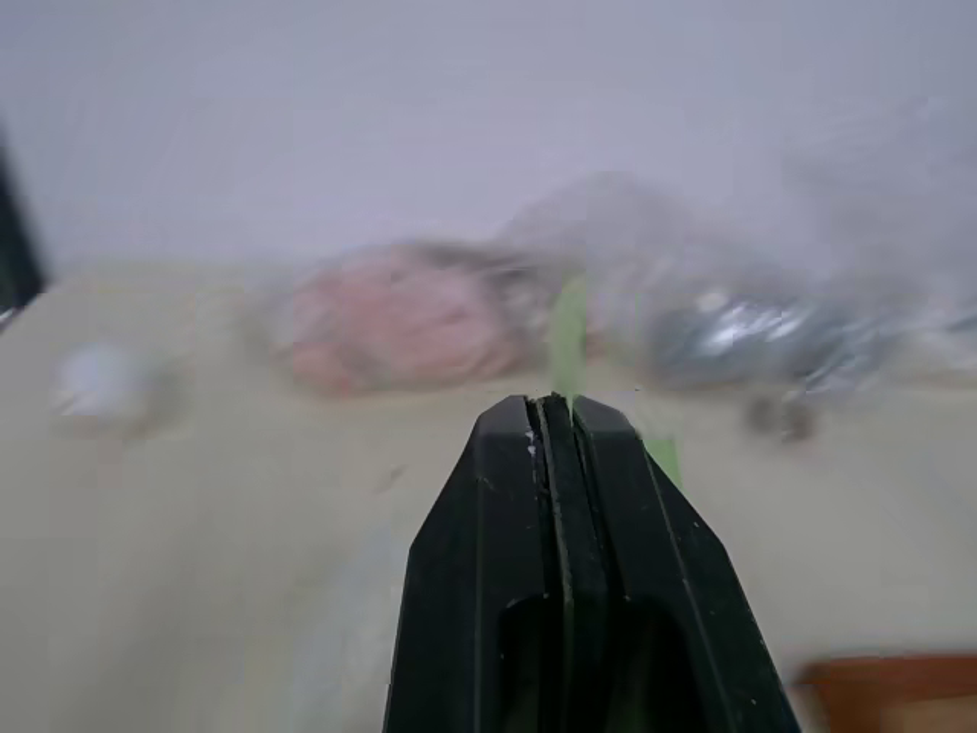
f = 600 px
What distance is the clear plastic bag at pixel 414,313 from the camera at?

39.0 centimetres.

